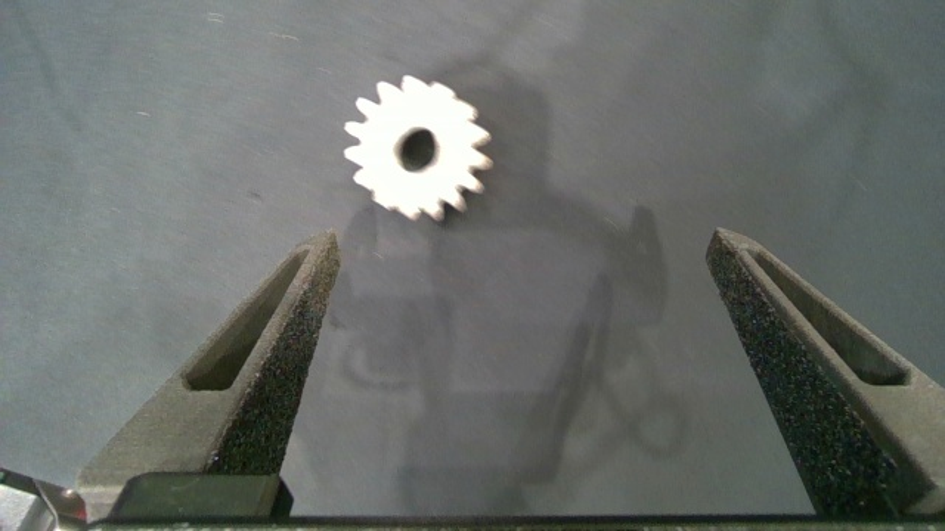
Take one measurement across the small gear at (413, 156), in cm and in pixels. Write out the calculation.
Actual span ≈ 4.1 cm
Endpoints: (390, 208), (446, 88)
Apparent span = √((446 − 390)² + (208 − 88)²) = 132 px
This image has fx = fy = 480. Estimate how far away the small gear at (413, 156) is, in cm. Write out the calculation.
Distance from the camera = focal length × actual span / apparent span = 480 × 4.1 / 132 = 14.9 cm
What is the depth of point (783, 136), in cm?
17.3
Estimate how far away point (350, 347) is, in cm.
19.6
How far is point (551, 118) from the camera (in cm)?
17.0
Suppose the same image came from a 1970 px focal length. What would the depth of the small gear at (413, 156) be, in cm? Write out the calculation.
Distance from the camera = focal length × actual span / apparent span = 1970 × 4.1 / 132 = 61.2 cm
